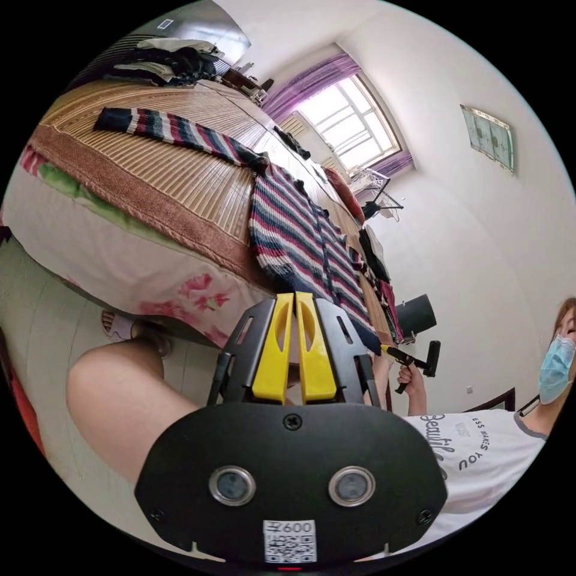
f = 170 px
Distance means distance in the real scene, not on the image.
Q1. Let me check the distance from the point at 316,377 to the point at 392,261. Roughly is fine. Don't use digits.
A1. four hundred seventeen centimetres

Q2. I want to know how far the point at 371,317 is from the camera. Roughly is fine. Don't use digits.
A2. seventy-eight centimetres

Q3. Measure the straight-line distance from the point at 371,317 to the point at 235,234. Roughly is fine. Don't use digits.
A3. seventy-four centimetres

